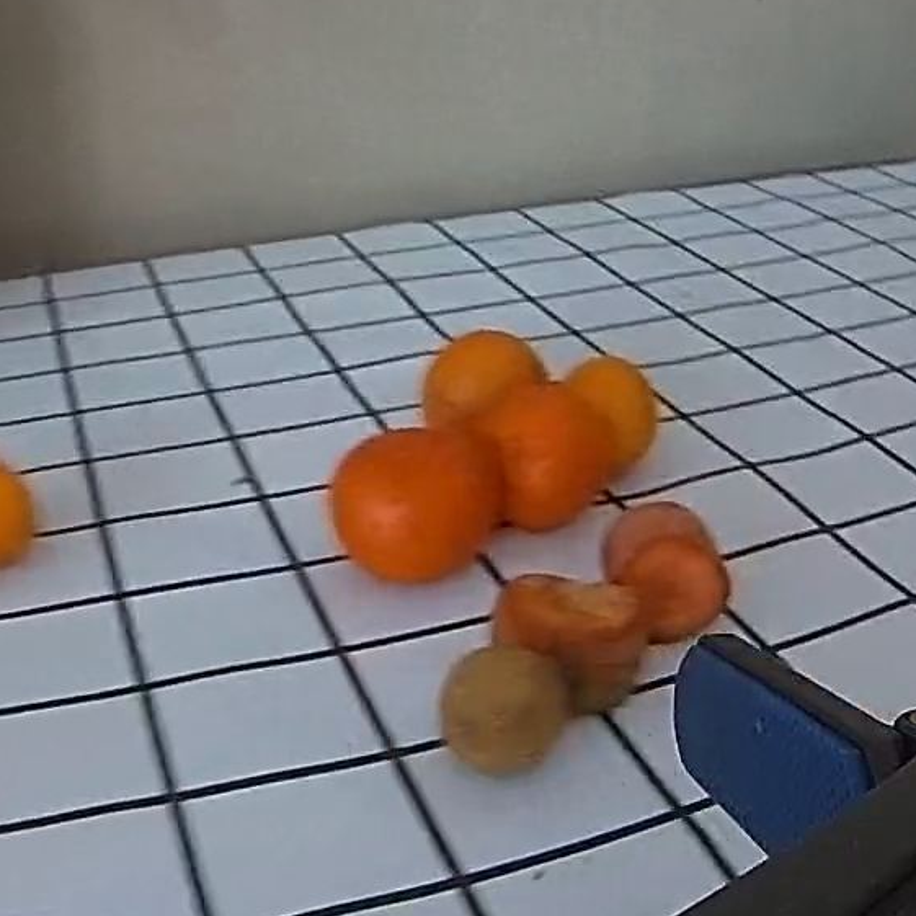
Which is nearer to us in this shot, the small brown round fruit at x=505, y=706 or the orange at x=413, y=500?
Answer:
small brown round fruit
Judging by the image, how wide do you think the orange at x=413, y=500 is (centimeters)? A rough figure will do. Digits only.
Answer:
4
